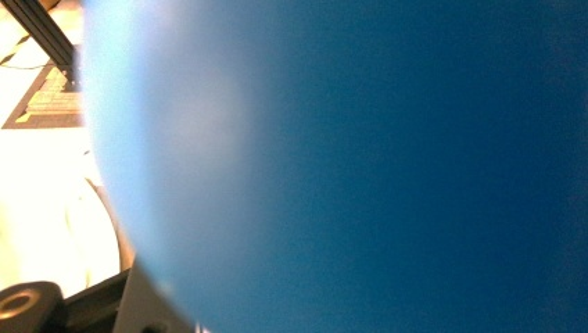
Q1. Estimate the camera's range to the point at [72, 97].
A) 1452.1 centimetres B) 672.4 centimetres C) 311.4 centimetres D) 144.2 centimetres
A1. D

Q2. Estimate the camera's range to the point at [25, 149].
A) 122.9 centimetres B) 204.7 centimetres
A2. A

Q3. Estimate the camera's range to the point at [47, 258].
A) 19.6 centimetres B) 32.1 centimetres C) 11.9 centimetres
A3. B

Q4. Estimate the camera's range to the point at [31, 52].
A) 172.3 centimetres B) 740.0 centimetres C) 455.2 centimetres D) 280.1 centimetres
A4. A

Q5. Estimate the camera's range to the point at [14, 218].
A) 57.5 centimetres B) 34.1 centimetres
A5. B

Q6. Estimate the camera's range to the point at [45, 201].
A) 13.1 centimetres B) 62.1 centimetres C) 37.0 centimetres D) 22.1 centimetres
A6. C

